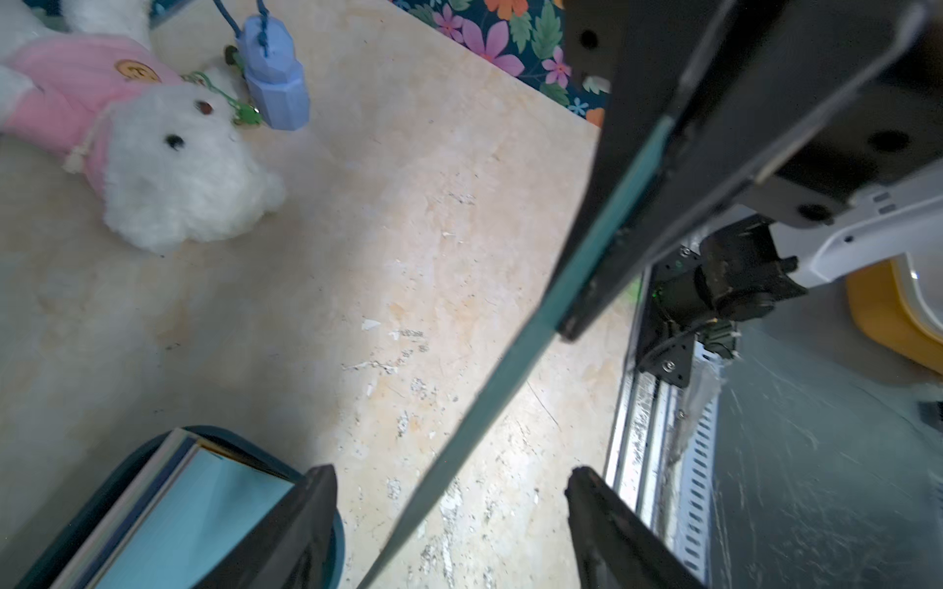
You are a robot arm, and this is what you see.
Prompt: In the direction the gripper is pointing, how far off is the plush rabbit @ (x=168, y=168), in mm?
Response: ~215 millimeters

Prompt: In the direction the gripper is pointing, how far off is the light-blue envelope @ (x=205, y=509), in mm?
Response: ~67 millimeters

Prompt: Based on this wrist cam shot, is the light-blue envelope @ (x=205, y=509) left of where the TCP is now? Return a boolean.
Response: True

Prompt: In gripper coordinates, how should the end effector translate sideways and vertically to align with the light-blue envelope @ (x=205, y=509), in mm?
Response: Left 160 millimeters; down 120 millimeters

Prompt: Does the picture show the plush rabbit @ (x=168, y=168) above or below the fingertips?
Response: Above

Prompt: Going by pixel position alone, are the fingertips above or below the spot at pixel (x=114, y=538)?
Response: Above

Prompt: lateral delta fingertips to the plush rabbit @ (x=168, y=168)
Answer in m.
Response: Left 0.230 meters

